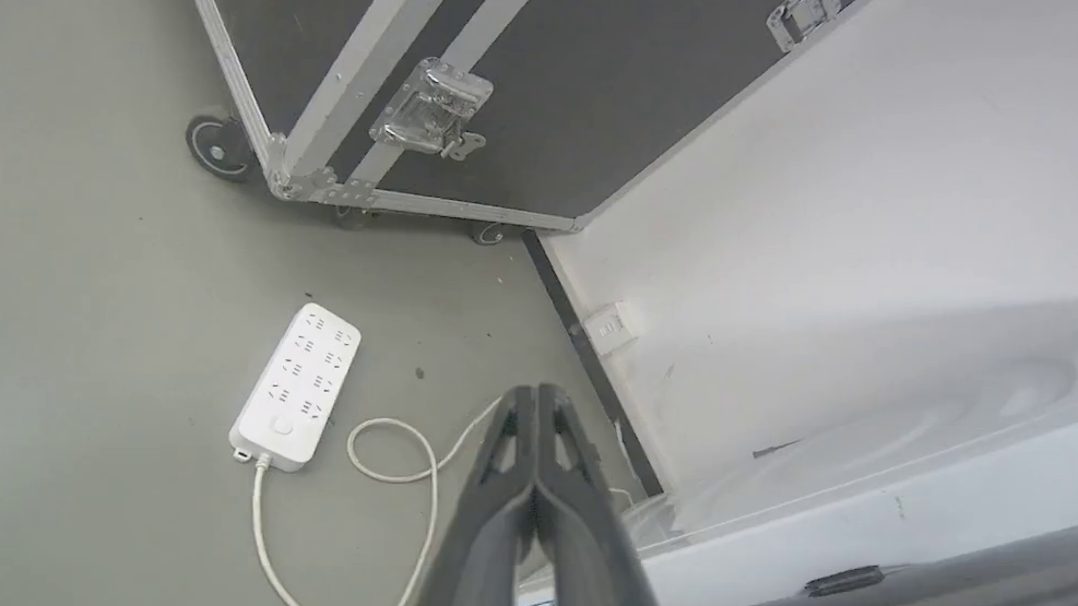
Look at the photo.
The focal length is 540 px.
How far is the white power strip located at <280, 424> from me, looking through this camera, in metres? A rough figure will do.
Looks like 0.66 metres.

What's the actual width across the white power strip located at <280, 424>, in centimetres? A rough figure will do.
Around 10 centimetres, I'd say.

